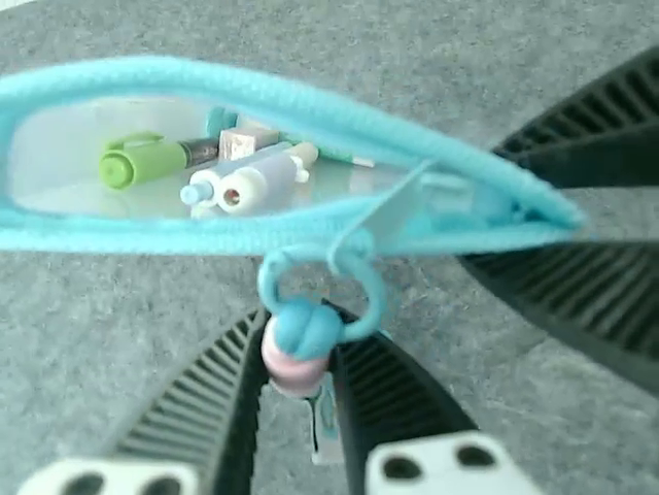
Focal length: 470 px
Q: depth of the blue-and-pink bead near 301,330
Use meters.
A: 0.11 m.
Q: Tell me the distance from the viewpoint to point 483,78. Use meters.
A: 0.23 m.
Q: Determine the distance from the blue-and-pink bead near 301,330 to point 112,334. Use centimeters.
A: 14 cm.
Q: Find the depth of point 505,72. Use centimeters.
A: 24 cm.
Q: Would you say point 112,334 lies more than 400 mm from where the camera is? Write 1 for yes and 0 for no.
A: 0
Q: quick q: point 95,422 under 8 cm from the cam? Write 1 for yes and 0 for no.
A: 0
